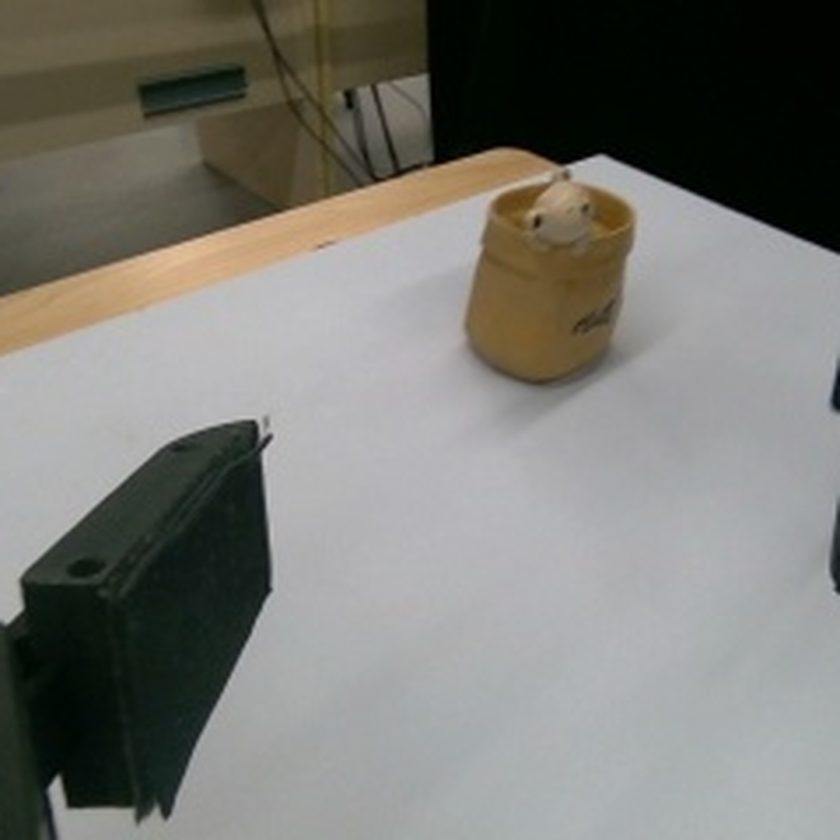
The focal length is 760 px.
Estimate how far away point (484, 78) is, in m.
1.352
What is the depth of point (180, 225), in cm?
182.2
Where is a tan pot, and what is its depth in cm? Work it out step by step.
Position in the image: (547, 288)
Edges: (476, 265), (620, 297)
Apparent span = √((620 - 476)² + (297 - 265)²) = 148 px
True span ≈ 7.4 cm
Distance = focal length × true span / apparent span = 760 × 7.4 / 148 = 38.0 cm
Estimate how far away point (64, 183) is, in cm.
195.9
